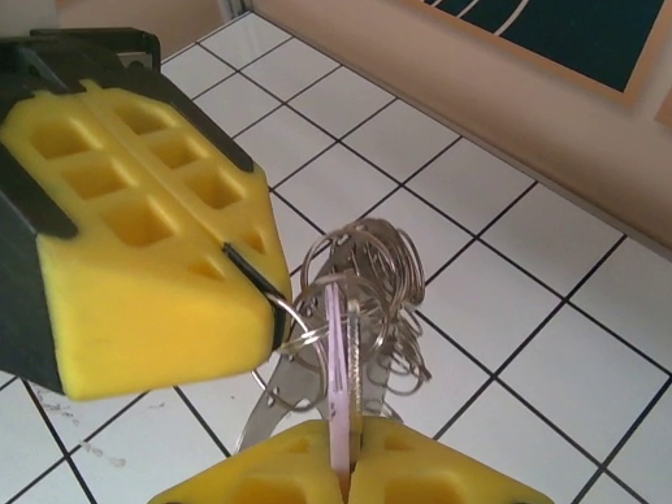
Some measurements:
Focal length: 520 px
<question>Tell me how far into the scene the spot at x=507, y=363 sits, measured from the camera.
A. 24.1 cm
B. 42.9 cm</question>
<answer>B</answer>
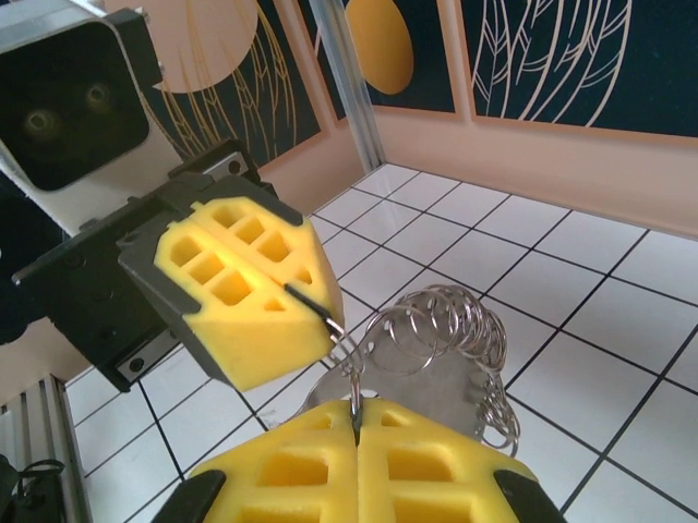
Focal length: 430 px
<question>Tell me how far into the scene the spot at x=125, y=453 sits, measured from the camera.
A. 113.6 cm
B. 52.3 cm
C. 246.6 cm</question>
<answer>B</answer>
